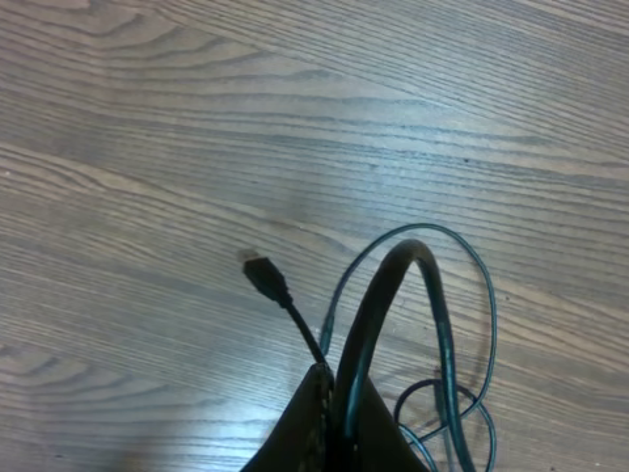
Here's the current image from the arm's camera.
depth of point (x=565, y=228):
13.5in
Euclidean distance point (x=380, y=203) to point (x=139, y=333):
8.9in
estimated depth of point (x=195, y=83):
13.2in
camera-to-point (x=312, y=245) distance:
13.7in
